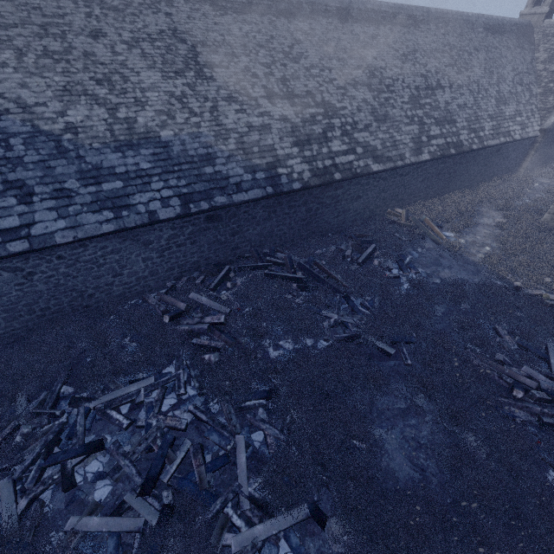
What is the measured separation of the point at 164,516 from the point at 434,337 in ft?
25.6

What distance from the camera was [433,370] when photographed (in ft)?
25.0

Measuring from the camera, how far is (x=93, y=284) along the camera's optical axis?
8617mm

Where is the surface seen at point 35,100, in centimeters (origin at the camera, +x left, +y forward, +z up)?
(677, 778, 495)

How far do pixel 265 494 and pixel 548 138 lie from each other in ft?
89.6

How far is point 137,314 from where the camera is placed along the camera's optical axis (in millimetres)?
8625

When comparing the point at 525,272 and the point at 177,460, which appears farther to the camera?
the point at 525,272

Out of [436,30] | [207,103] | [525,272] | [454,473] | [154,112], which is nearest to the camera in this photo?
[454,473]

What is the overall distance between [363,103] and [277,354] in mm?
12139

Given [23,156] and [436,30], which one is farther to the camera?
[436,30]

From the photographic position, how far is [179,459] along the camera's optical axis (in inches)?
228

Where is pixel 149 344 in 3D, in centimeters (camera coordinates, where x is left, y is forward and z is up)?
(366, 795, -192)

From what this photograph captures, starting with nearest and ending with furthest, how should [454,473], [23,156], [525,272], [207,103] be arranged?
1. [454,473]
2. [23,156]
3. [207,103]
4. [525,272]

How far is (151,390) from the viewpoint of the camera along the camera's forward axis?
7.01 metres

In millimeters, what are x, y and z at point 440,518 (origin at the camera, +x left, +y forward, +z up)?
(-2908, 4938, -4297)

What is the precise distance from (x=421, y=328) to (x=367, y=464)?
14.7 feet

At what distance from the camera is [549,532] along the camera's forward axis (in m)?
4.88

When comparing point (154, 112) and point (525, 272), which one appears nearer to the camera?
point (154, 112)

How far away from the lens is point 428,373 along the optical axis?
281 inches

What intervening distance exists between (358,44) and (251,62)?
262 inches

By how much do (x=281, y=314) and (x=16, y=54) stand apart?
35.1 ft

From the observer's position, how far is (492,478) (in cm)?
550

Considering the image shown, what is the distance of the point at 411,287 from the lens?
10.4 meters
